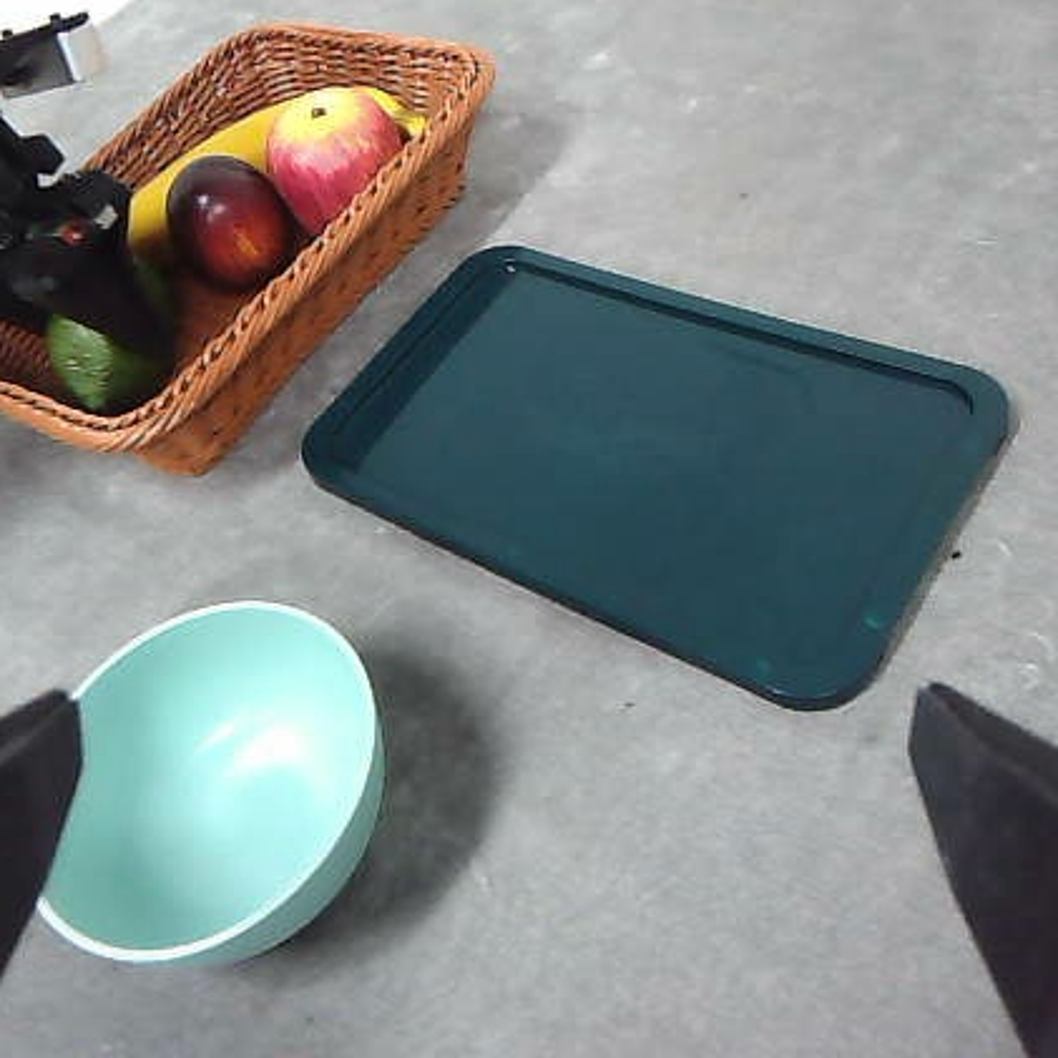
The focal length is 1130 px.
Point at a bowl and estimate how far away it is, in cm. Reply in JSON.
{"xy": [212, 782], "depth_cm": 41.0}
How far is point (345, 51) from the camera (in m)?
0.639
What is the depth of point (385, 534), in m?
0.477
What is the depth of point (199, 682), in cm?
40.7
